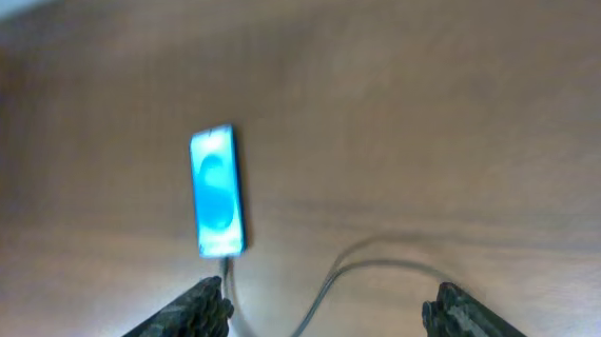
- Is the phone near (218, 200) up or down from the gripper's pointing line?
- It's down in the gripper's frame.
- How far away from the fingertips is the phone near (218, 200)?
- About 37 centimeters straight-line.
